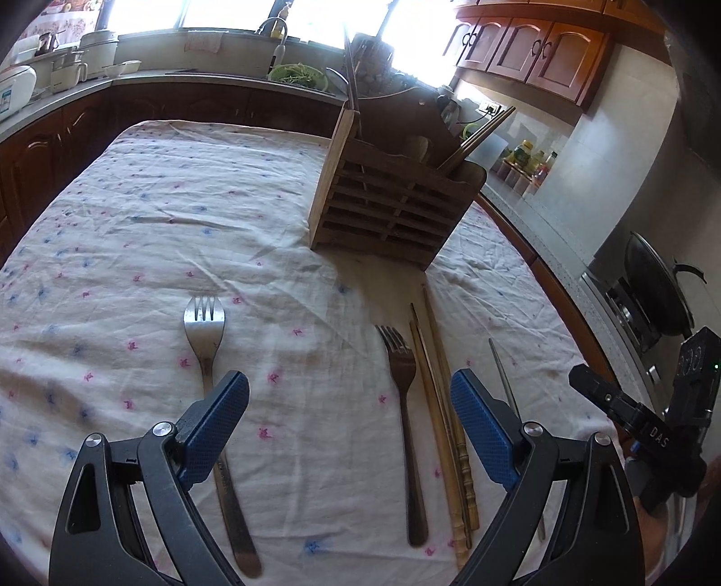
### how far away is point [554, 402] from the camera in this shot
~24.1 centimetres

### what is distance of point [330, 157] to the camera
~24.1 centimetres

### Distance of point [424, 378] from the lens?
~20.8 centimetres

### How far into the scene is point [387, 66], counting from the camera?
~114.2 centimetres

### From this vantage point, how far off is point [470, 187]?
~24.2 centimetres

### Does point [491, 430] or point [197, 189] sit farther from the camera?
point [197, 189]

